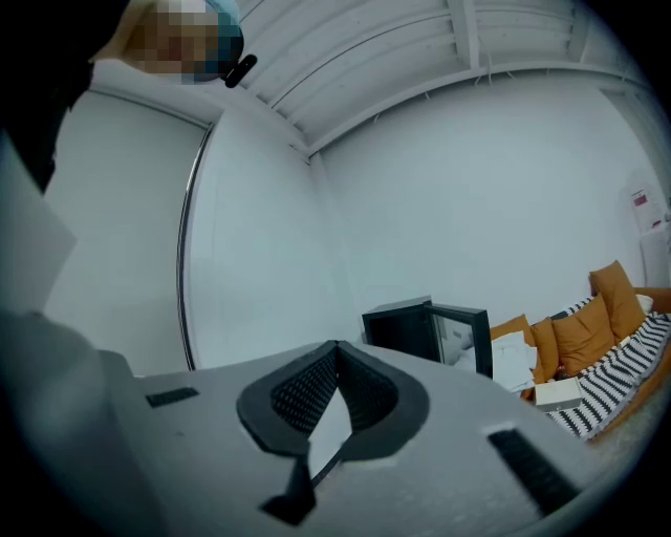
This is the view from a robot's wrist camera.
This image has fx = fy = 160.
**I want to know how far point 244,156 is from the camera. Answer in centimetres. Round it.**
I'd say 90 cm.

**Point 208,345 vs point 445,277, which is nearer the lens?**
I'd say point 208,345.

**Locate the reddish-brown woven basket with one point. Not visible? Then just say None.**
None

**Locate the fridge with one point. Not visible? Then just say None.**
404,326

